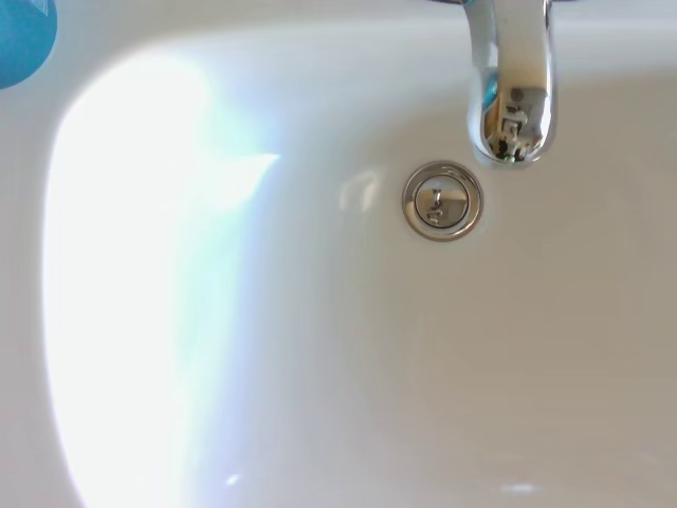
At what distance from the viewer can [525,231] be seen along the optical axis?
370mm

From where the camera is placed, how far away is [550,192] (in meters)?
0.370

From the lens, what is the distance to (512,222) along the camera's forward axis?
0.370 m

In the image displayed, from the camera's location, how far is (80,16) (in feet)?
0.919

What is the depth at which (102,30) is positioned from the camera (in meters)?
0.281

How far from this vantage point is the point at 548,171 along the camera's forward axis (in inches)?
14.59

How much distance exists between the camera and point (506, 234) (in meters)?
0.370
